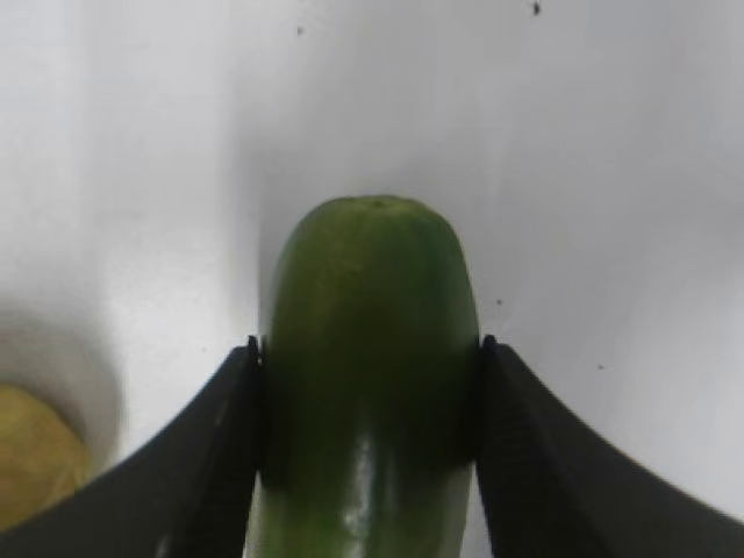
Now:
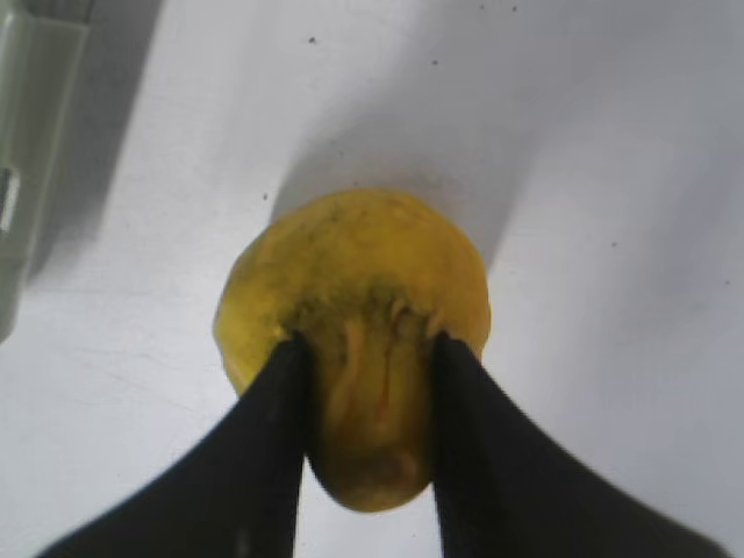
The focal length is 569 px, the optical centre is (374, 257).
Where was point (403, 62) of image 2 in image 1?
out of view
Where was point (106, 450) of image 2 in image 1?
out of view
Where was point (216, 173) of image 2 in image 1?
out of view
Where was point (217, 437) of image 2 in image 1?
on the gripper
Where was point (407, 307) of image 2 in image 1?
out of view
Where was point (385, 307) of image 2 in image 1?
out of view
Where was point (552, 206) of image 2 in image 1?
[146, 321]
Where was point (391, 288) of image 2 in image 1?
out of view
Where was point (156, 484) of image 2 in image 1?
on the gripper
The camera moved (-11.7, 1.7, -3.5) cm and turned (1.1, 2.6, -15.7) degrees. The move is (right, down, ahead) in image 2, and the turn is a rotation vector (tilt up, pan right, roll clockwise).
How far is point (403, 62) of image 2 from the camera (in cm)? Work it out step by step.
Same point in image 1: out of view, so can't triangulate
Depth by eye: about 16.1 cm
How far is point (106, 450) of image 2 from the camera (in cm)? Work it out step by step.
Same point in image 1: out of view, so can't triangulate
Depth by eye: about 20.6 cm
